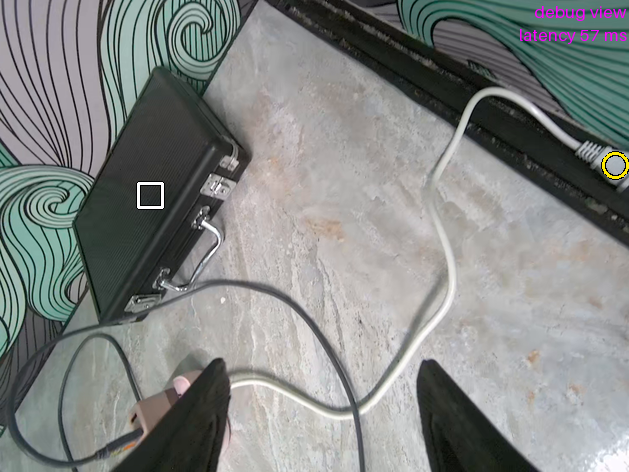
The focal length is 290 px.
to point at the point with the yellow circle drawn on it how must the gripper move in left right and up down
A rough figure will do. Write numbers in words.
twenty-two centimetres right, two centimetres up

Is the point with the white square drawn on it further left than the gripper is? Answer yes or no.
yes

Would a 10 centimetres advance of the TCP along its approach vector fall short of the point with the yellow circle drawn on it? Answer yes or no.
yes

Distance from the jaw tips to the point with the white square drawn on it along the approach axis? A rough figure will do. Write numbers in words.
twenty-nine centimetres

